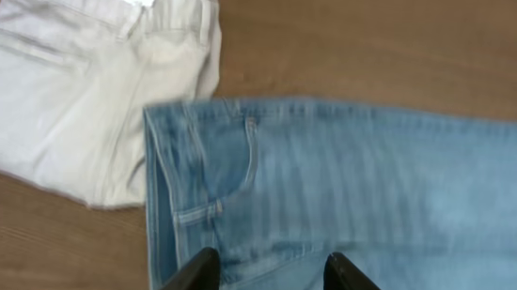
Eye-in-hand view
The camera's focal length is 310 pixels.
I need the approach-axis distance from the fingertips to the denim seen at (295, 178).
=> Approximately 23.8 centimeters.
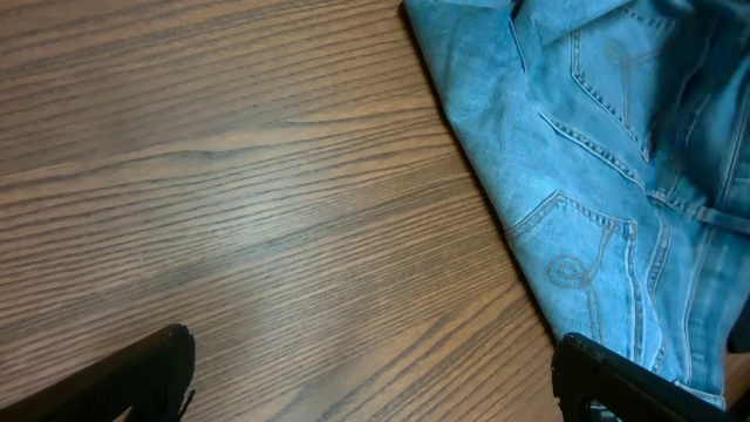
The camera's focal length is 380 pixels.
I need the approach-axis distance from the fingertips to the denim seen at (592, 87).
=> Approximately 28.5 centimeters.
